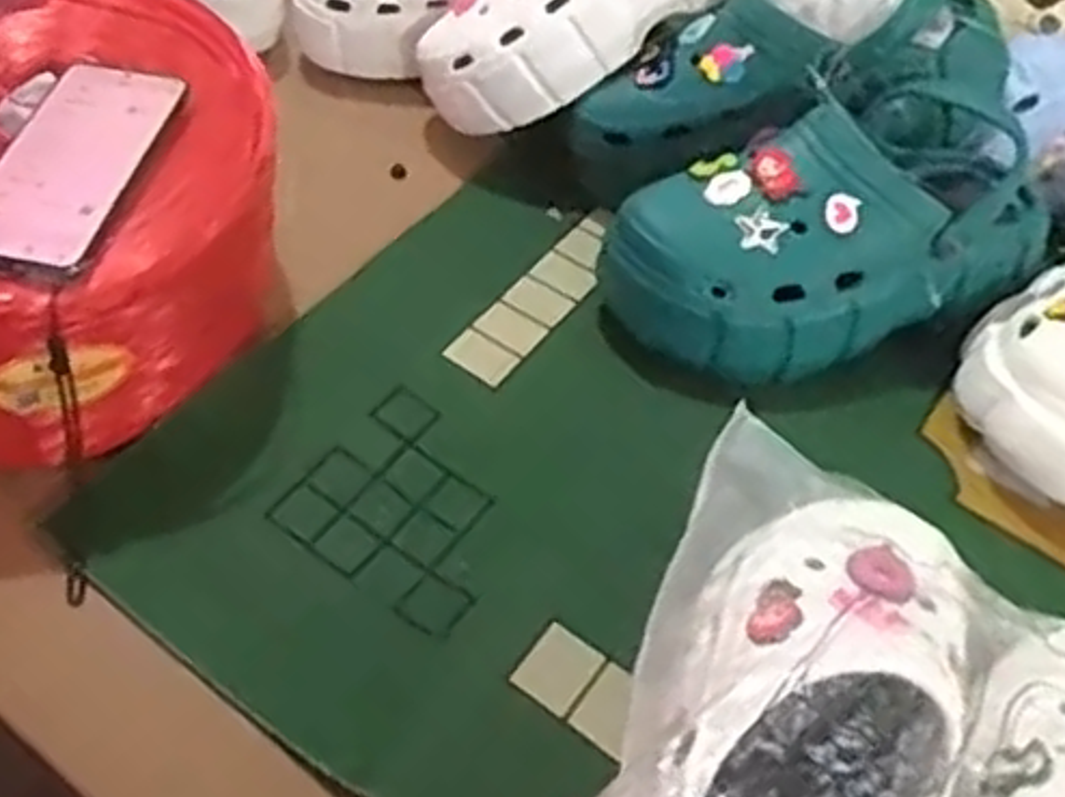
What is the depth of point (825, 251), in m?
0.660
